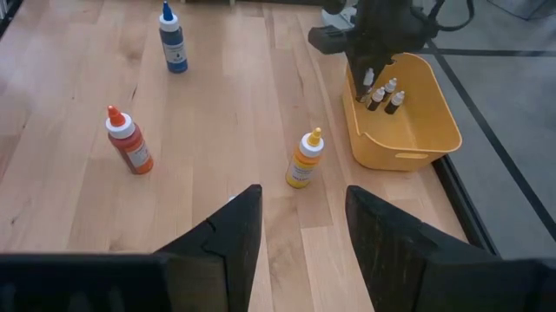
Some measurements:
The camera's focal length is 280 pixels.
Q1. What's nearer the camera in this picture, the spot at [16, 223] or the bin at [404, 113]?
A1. The spot at [16, 223].

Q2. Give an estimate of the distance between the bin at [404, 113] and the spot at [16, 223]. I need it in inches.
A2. ~23.0 in.

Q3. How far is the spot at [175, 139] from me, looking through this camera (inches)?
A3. ~16.6 in.

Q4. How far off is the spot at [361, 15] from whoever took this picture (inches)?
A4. ~14.6 in.

